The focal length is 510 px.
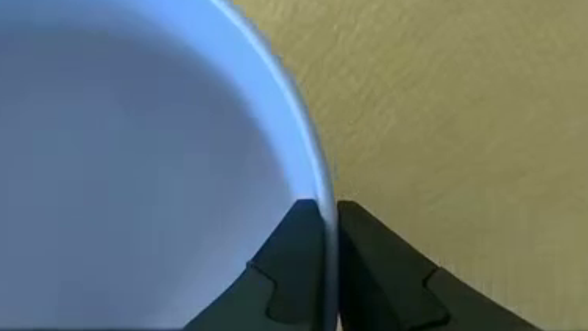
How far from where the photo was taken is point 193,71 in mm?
131

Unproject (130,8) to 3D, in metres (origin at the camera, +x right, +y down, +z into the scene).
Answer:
(-0.041, -0.040, 0.126)

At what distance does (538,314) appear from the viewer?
0.590ft

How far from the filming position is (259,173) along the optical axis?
13.2cm

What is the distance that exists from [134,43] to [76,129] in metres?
0.030

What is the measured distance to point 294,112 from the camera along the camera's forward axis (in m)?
0.102

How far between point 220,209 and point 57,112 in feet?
0.176

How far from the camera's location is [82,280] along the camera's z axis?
143 millimetres

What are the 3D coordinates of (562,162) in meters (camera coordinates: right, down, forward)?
(0.098, -0.001, 0.185)

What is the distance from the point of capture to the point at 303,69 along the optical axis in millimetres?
196

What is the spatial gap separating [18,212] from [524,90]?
176 millimetres

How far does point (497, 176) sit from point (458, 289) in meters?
0.129

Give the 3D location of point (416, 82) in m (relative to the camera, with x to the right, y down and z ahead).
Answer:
(0.046, -0.032, 0.192)

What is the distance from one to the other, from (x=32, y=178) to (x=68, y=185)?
11 millimetres

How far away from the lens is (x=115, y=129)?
140mm

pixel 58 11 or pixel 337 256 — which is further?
pixel 58 11

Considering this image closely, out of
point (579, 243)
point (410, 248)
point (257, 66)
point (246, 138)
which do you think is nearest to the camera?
point (410, 248)

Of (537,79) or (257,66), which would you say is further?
(537,79)

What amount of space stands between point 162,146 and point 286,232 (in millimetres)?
64

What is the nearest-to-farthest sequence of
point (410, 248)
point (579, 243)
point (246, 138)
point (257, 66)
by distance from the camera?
point (410, 248), point (257, 66), point (246, 138), point (579, 243)

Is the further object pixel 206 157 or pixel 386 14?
pixel 386 14

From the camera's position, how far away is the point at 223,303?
6.4 cm

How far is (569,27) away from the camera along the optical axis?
191mm
